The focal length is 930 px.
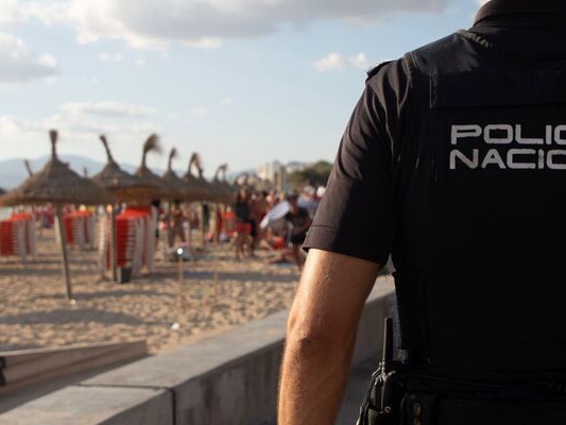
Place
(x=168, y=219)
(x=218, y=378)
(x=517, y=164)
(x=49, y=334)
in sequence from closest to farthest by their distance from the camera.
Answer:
(x=517, y=164)
(x=218, y=378)
(x=49, y=334)
(x=168, y=219)

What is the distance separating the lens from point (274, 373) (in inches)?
205

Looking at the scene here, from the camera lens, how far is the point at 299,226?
1560 cm

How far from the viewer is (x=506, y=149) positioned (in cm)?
161

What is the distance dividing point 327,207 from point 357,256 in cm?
10

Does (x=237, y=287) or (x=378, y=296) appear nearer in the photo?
(x=378, y=296)

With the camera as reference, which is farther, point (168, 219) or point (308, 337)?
point (168, 219)

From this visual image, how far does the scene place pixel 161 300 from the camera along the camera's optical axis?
45.9ft

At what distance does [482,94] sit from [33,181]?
16759mm

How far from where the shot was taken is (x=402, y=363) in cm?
173

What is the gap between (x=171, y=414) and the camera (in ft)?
12.6

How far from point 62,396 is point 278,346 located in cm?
175

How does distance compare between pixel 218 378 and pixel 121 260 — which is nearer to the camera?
pixel 218 378

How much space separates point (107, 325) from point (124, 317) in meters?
0.74

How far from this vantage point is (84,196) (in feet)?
55.9

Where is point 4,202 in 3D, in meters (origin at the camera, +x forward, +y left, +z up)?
(18.20, 5.50, 0.20)

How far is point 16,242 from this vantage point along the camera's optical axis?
22.7 meters

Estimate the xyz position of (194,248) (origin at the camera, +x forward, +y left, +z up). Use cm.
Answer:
(2682, 256, -103)

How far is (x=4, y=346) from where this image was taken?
33.5 ft

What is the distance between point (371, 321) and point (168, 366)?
7.89 feet

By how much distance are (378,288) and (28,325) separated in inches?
246

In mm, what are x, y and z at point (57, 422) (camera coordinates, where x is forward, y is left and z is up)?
(3252, 794, -740)

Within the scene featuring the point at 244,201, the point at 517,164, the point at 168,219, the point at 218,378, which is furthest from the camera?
the point at 168,219
